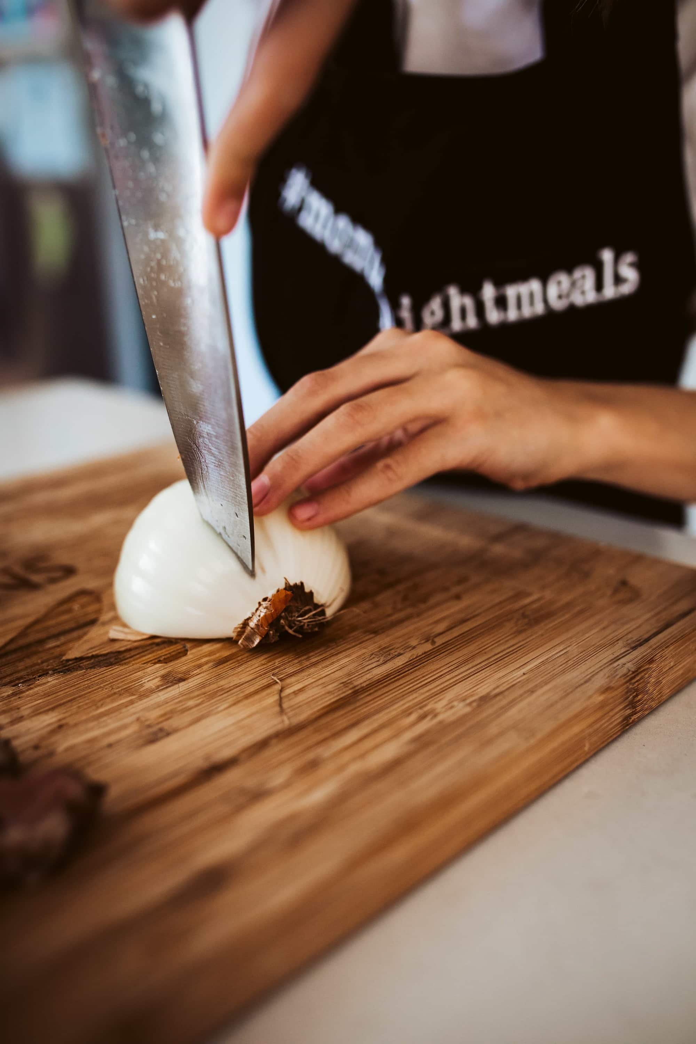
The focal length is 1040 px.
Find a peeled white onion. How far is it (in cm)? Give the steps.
Position in the image: (212, 573)
Edges: (116, 573), (347, 565)
Apparent size = √((347 − 116)² + (573 − 565)²) = 231 px
True size ≈ 8.5 cm
Distance from the camera = focal length × true size / apparent size = 1040 × 8.5 / 231 = 38.3 cm
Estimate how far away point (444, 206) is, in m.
0.516
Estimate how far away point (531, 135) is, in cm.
49.9
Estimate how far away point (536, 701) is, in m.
0.341
